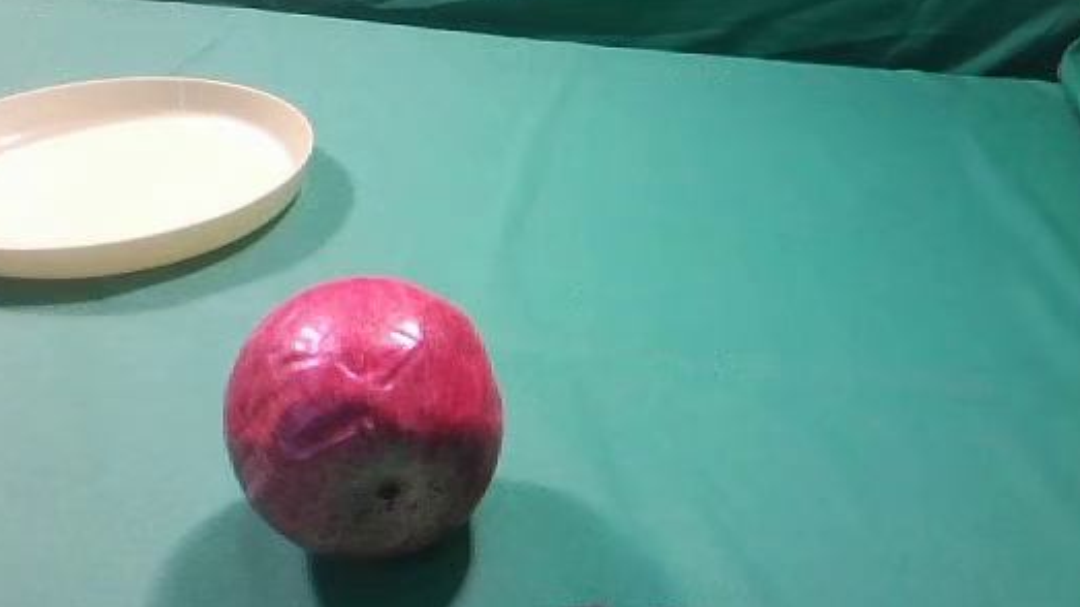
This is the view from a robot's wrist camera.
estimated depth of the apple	267 millimeters
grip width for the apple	74 millimeters
